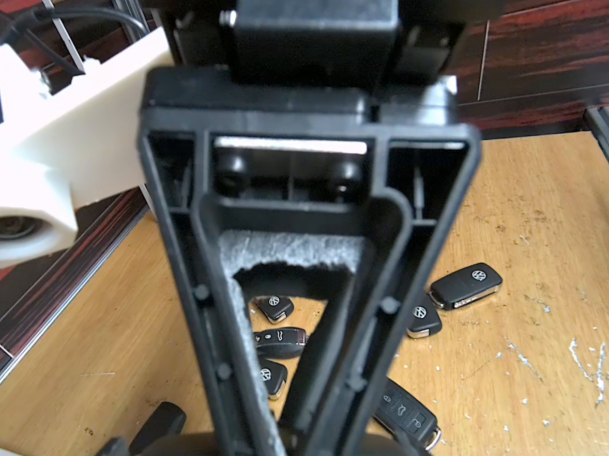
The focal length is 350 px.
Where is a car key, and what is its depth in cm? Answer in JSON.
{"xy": [471, 283], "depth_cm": 35.0}
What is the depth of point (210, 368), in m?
0.071
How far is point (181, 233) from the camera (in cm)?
7.4
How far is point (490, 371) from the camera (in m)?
0.303
